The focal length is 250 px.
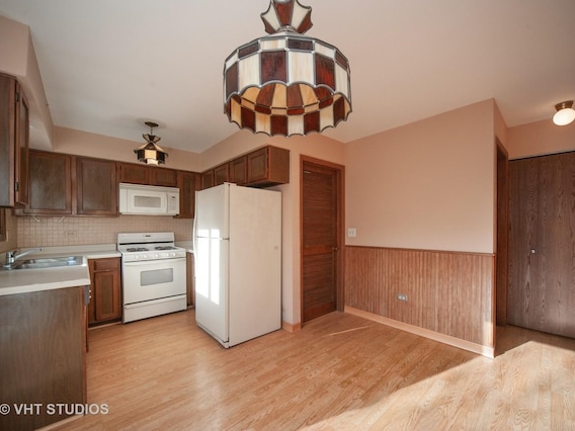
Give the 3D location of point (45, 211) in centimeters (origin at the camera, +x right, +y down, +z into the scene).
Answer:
(-297, -4, 311)

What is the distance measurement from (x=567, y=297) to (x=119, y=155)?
228 inches

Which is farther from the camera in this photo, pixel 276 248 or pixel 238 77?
pixel 276 248

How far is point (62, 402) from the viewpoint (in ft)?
5.53

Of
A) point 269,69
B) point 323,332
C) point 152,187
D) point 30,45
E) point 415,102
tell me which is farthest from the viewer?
point 152,187

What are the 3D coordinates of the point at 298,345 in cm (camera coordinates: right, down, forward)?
(11, 137, 267)

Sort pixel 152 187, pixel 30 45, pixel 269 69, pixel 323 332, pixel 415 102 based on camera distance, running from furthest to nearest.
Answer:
1. pixel 152 187
2. pixel 323 332
3. pixel 415 102
4. pixel 30 45
5. pixel 269 69

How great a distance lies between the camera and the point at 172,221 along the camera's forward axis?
4359 millimetres

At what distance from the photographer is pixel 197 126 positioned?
10.4ft

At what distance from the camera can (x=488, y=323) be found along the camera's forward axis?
7.97ft

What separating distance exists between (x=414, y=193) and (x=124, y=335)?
149 inches

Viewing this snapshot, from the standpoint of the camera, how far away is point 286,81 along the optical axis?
0.88 meters

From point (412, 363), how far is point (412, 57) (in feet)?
8.43

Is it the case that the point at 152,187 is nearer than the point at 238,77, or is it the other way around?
the point at 238,77

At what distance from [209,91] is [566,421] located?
3.60 meters

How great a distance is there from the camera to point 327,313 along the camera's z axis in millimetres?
3590

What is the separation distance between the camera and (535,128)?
2969mm

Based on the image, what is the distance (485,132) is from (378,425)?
106 inches

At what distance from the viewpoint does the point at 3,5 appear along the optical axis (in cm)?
138

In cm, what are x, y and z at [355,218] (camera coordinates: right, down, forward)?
(98, 4, 361)

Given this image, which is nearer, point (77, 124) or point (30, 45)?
point (30, 45)

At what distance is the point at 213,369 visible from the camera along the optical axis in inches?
88.1

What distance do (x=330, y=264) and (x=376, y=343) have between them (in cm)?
122
